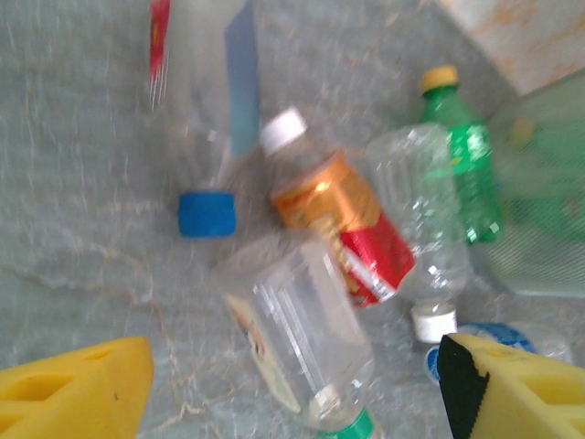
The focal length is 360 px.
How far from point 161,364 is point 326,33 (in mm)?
282

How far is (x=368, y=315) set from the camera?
0.286 m

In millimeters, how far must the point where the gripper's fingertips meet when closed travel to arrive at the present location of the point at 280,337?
87

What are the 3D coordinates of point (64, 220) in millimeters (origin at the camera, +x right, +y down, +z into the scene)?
(-115, 0, 184)

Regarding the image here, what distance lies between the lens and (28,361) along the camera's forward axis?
0.168 meters

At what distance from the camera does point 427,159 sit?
263mm

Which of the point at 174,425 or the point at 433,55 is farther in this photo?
the point at 433,55

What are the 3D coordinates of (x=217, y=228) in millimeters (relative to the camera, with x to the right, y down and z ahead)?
(-37, 4, 185)

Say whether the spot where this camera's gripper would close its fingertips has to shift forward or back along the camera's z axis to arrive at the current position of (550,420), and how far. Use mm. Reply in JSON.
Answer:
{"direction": "back", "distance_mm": 39}

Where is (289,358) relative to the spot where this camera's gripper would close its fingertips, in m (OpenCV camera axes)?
(-0.001, 0.036, 0.090)

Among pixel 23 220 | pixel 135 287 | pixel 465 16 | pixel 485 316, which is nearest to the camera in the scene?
pixel 23 220

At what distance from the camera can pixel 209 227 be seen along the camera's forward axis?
0.603 ft

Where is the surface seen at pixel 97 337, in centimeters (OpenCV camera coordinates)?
(-9.9, 6.0, 18.4)

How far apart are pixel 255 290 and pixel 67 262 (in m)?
0.099

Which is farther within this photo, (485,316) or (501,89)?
(501,89)

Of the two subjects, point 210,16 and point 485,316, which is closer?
point 210,16

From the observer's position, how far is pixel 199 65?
0.182 m

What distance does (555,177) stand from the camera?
0.931 ft

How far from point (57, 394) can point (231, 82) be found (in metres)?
0.168

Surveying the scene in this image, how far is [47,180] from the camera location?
0.597 ft

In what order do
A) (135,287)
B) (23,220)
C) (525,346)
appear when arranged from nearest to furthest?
(23,220) → (135,287) → (525,346)

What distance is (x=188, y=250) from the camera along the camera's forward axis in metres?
0.216

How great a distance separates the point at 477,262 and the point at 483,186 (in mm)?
98

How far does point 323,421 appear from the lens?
20.0cm

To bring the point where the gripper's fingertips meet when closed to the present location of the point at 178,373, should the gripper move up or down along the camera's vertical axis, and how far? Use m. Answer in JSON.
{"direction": "down", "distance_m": 0.052}

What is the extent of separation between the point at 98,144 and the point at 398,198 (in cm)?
20.0

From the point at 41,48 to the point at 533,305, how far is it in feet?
1.730
